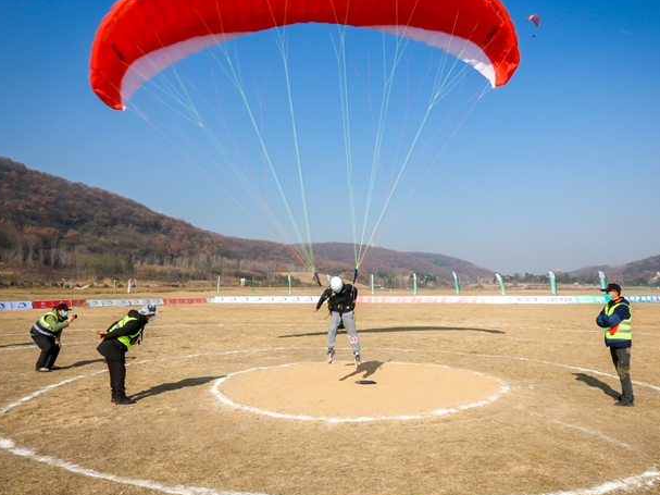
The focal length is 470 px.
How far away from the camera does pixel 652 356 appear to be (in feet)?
42.5

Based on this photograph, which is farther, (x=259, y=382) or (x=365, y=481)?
(x=259, y=382)

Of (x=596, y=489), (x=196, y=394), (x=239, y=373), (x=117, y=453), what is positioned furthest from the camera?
(x=239, y=373)

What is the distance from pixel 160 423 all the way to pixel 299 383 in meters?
2.90

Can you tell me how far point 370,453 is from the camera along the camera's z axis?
5.72 metres

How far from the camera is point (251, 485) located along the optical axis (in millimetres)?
4859

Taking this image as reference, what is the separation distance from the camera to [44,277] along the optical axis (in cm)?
7674

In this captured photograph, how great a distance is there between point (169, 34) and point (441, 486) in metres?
13.7

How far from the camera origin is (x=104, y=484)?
4.99 metres

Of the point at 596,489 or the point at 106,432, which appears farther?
the point at 106,432

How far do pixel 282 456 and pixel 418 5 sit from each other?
1249cm

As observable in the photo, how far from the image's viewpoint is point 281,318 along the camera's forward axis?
88.1 feet

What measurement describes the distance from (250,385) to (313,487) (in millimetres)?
4985

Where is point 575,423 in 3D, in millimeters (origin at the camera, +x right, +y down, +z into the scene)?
(3593, 2577, 6777)

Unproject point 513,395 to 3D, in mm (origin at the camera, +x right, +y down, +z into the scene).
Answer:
(3343, 2690, 8481)

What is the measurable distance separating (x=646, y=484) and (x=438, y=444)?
2238 millimetres

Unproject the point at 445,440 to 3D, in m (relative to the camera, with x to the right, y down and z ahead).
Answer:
(1.50, 2.50, 6.11)

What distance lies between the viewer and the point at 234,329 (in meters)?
21.1

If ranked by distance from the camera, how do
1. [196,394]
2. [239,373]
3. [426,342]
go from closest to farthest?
1. [196,394]
2. [239,373]
3. [426,342]

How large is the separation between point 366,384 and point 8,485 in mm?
5757

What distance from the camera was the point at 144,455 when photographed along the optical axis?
5887 mm

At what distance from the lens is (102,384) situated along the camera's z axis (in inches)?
398

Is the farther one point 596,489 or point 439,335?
point 439,335
